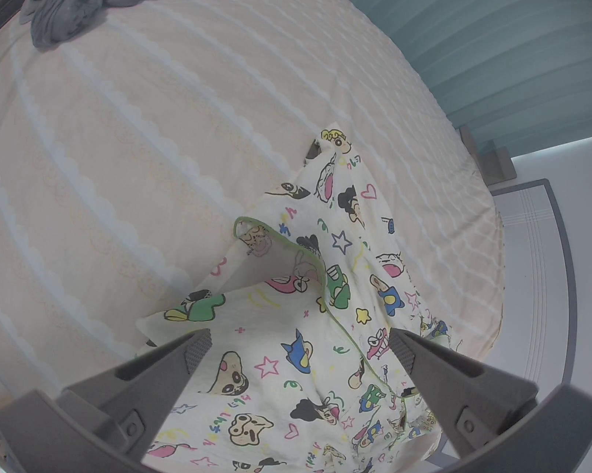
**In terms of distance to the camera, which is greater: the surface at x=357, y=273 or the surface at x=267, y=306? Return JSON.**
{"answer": "surface at x=357, y=273"}

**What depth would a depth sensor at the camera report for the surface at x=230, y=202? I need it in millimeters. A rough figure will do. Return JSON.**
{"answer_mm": 166}

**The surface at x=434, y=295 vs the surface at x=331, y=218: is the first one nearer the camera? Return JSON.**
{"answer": false}

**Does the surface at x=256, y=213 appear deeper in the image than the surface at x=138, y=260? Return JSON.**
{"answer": true}

